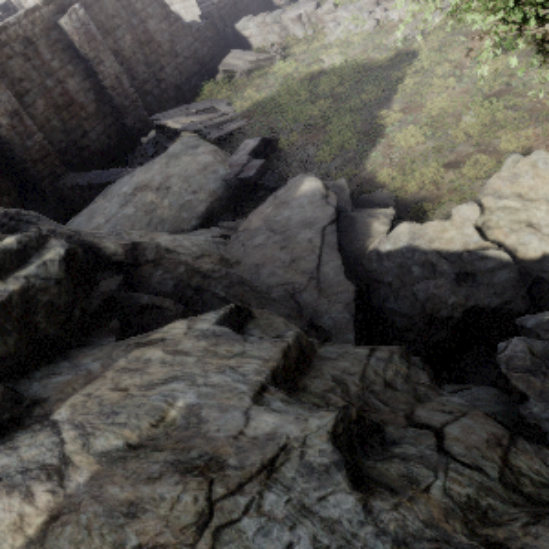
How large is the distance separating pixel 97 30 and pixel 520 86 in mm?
19213

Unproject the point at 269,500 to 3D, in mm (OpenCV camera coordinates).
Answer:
(7, 1320, 3898)

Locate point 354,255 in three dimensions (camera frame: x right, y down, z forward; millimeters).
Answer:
(1726, -473, 12422)

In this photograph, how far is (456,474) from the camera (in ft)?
13.5

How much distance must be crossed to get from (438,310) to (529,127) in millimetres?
7603

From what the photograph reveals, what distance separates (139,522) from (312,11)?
29.6 metres

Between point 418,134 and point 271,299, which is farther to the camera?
point 418,134

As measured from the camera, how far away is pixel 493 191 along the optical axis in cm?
1015

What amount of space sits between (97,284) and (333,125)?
12.8 meters

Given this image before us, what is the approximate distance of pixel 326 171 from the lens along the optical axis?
17971mm

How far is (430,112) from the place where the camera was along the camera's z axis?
17587mm

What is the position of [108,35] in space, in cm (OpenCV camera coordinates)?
(-758, -1114, 2672)

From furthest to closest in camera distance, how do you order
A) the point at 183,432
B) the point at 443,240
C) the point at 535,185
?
the point at 443,240
the point at 535,185
the point at 183,432

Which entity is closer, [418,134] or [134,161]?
[418,134]

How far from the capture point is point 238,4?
3326cm

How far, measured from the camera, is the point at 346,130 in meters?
18.6

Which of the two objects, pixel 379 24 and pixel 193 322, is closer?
pixel 193 322

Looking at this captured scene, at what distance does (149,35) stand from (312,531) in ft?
94.6

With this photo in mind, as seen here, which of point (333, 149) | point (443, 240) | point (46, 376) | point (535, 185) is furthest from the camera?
point (333, 149)

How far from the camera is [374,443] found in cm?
458

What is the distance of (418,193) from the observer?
1492cm

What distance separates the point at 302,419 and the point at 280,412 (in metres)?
0.30

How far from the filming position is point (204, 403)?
16.4 ft
